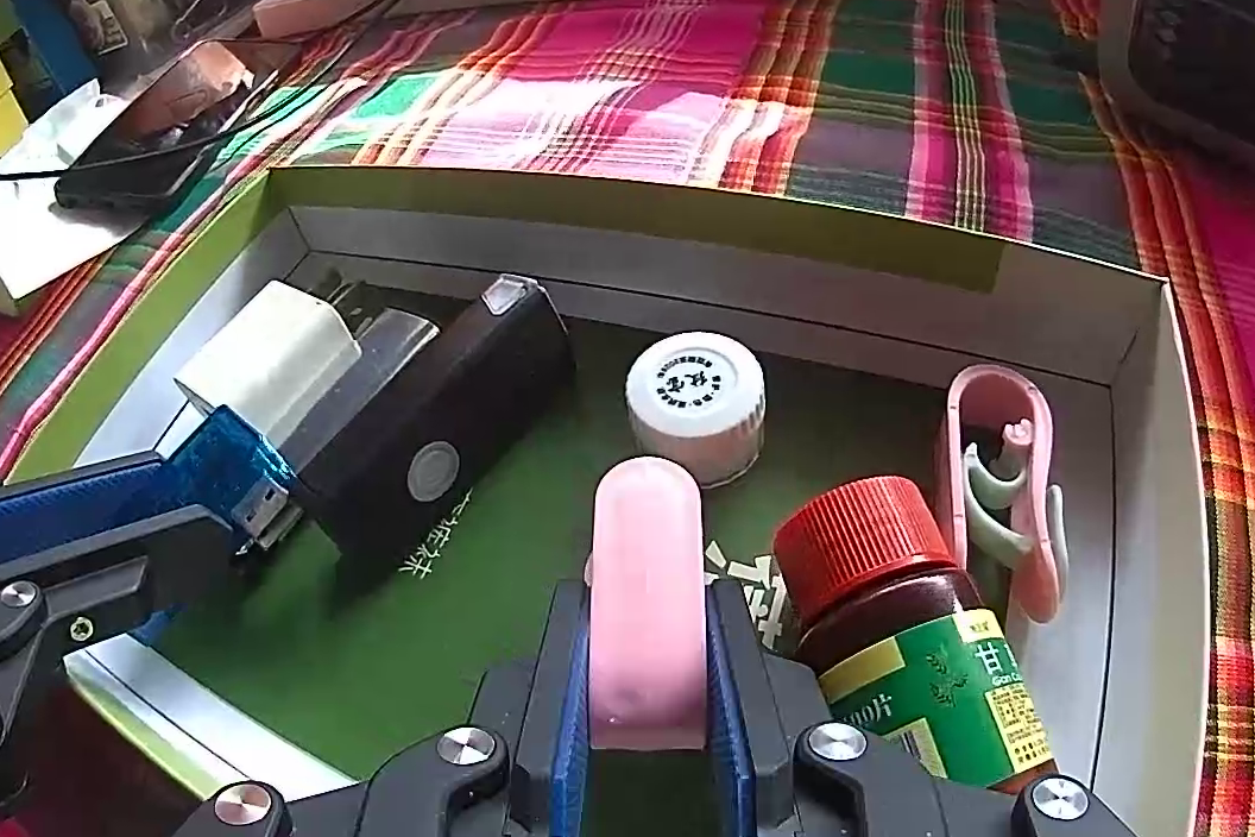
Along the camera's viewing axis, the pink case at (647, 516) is 11.8 cm out.
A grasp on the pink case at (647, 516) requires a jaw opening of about 1.7 cm.
